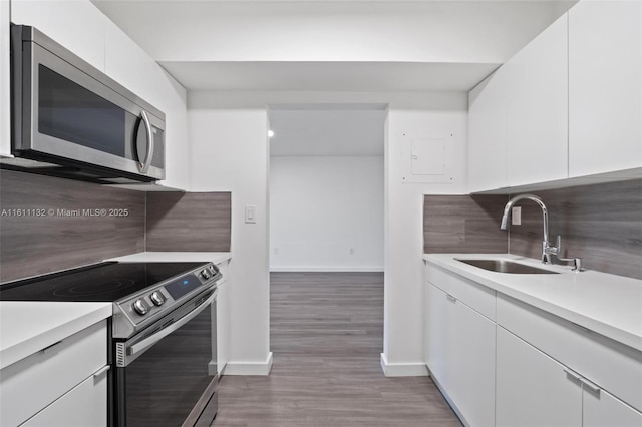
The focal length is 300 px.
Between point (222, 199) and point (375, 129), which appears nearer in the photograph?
point (222, 199)

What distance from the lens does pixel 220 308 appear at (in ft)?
6.77

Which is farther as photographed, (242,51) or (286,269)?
(286,269)

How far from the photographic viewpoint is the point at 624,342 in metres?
0.73

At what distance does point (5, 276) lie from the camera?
1.22m

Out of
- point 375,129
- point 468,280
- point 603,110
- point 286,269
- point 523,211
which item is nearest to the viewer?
point 603,110

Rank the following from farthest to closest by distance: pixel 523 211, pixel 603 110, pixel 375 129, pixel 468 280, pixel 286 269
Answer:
pixel 286 269 > pixel 375 129 > pixel 523 211 > pixel 468 280 > pixel 603 110

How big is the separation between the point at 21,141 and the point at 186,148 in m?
1.32

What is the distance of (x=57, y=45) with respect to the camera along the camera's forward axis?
1.04 m

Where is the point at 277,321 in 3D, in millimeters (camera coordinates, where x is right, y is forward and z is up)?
(-484, 3332, -1196)

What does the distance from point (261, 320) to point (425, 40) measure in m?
2.19

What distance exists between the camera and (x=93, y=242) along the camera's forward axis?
172cm

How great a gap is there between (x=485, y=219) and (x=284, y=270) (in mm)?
4637

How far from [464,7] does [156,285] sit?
2.27 meters

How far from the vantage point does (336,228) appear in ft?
21.0

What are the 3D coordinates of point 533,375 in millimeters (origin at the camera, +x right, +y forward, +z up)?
(772, 1093, -589)

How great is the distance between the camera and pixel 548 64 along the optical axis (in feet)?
4.70

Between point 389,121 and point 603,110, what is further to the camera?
point 389,121

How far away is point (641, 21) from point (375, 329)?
2.84 meters

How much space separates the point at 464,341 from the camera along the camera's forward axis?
1618 millimetres

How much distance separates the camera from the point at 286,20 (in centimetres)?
183

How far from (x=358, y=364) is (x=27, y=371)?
6.95ft

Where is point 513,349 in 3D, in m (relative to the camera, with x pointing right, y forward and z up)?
(0.77, 1.21, -0.55)
